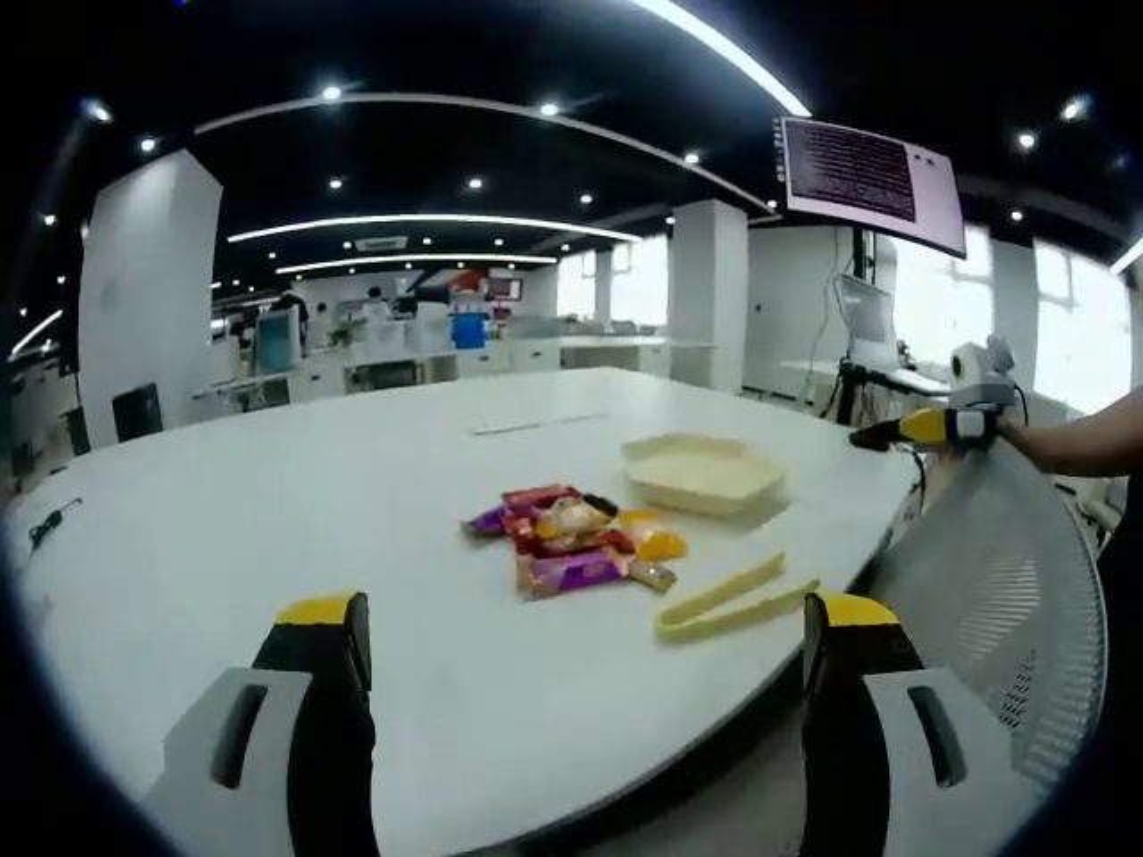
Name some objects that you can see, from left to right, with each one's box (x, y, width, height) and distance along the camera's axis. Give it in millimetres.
purple snack wrapper: [463, 503, 76, 34], 327 mm
monitor screen: [486, 279, 35, 21], 5069 mm
red snack wrapper: [502, 484, 78, 25], 390 mm
red snack wrapper: [502, 512, 39, 43], 324 mm
purple snack wrapper: [527, 550, 96, 46], 261 mm
red snack wrapper: [530, 528, 104, 31], 307 mm
beige plastic tray: [622, 434, 164, 82], 477 mm
yellow tongs: [655, 553, 165, 90], 230 mm

